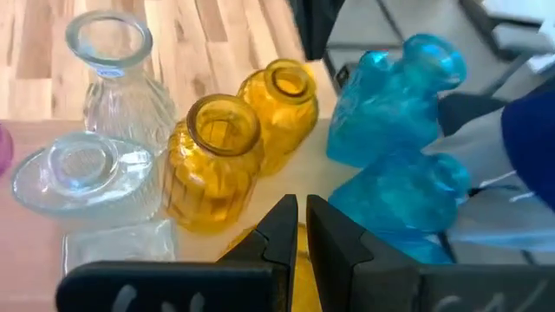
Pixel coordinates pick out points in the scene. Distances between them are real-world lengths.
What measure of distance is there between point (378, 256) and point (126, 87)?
157 millimetres

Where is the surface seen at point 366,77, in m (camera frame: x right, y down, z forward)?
(0.068, -0.063, 0.218)

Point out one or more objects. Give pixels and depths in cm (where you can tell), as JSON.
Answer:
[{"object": "light-wood shelf", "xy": [316, 177], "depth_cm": 26.8}, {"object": "yellow vase", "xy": [298, 269]}]

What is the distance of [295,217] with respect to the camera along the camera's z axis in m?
0.083

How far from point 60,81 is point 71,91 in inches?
0.89

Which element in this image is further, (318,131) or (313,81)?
(318,131)

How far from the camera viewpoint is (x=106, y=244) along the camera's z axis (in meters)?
0.129

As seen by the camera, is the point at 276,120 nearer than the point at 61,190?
No

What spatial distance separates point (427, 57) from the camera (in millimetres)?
188

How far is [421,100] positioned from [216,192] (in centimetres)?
15.5

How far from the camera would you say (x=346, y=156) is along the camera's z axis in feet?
0.878

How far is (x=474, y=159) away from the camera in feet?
3.086

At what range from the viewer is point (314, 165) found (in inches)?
10.73

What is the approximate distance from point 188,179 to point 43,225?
4.80 inches

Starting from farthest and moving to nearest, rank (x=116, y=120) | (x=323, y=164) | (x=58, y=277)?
(x=323, y=164) > (x=58, y=277) > (x=116, y=120)

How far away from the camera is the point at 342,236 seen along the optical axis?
71mm

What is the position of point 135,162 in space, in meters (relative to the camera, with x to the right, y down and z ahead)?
(-0.079, 0.002, 0.154)

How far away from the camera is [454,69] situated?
7.30 inches
